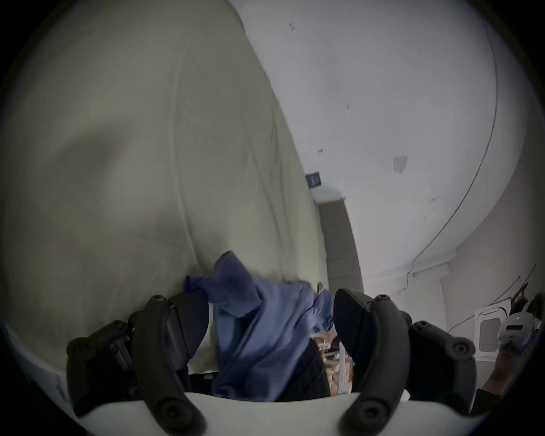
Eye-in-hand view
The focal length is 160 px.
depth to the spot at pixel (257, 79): 36.9 cm
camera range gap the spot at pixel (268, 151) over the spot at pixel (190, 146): 22.6 cm
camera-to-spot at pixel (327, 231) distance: 139.8 cm
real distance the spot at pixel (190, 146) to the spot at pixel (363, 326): 17.3 cm
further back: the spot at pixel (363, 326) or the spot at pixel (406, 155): the spot at pixel (406, 155)
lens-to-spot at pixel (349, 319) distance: 7.7 cm
